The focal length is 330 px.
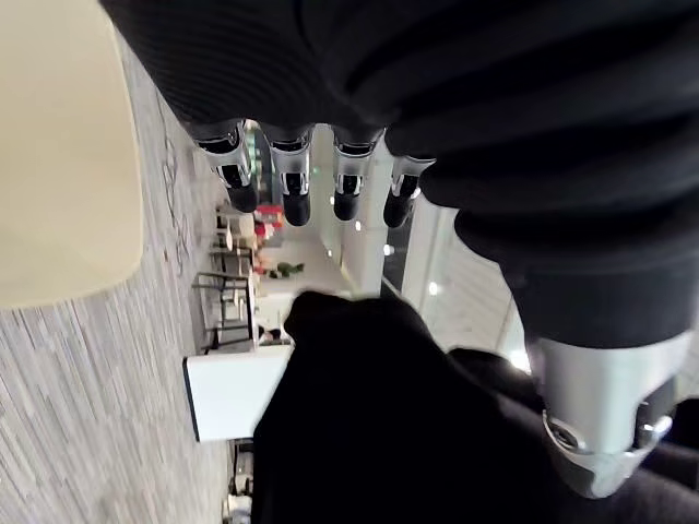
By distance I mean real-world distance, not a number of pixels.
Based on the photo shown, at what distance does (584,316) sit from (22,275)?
46.4 cm

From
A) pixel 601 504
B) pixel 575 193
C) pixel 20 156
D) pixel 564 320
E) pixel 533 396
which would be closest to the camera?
pixel 575 193

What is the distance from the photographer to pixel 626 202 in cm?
4.8

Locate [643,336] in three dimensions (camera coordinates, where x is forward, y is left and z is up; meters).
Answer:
(0.064, -0.055, -0.013)

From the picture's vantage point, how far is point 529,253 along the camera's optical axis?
61 mm

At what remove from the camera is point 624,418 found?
7.6 centimetres

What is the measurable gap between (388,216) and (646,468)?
16.7 centimetres

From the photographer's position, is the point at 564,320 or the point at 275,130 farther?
the point at 275,130

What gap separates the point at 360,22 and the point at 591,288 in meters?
0.059

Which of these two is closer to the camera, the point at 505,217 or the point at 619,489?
the point at 505,217

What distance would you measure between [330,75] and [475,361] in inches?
5.46

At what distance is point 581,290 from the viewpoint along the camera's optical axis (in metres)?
0.063

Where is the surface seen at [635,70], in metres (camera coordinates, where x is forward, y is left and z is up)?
(0.040, -0.034, 0.025)

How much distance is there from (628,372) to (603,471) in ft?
0.146

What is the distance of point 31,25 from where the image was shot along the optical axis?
0.282m

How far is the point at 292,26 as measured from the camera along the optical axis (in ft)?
0.155

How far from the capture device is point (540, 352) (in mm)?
79

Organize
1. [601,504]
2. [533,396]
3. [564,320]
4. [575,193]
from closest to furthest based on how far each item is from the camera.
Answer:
[575,193] < [564,320] < [601,504] < [533,396]

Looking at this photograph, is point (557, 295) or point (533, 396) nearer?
point (557, 295)

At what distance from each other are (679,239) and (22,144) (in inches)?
18.22

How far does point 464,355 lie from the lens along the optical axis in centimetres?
16.5

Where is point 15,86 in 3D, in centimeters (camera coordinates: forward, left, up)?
(29.1, 31.0, 16.8)

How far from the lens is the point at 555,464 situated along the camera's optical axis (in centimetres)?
10.6
